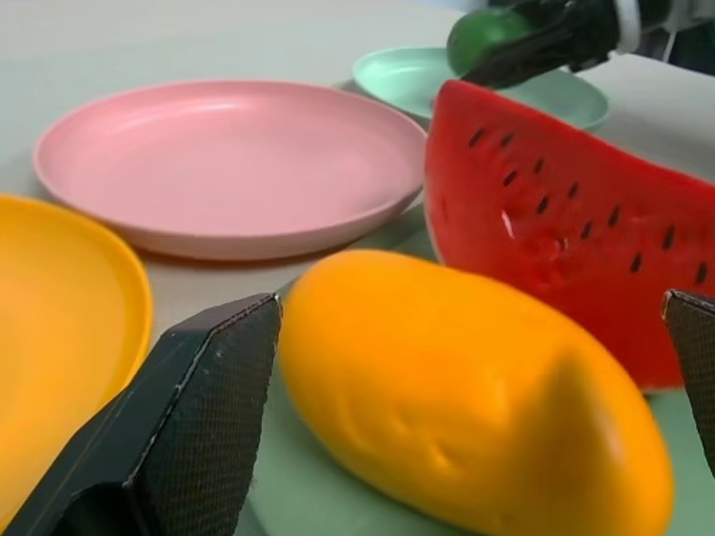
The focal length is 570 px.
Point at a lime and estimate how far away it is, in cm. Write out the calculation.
Pixel: (482, 30)
Opposite edges: (448, 54), (515, 13)
Size in the image = sqrt((515 - 448)^2 + (54 - 13)^2) = 79 px
Physical size: about 5.0 cm
Distance = focal length * physical size / size in the image = 570 * 5.0 / 79 = 36.1 cm
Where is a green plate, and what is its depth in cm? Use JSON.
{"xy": [405, 77], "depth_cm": 46.8}
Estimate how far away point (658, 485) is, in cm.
10.4
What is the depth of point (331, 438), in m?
0.13
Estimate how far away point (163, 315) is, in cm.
20.9
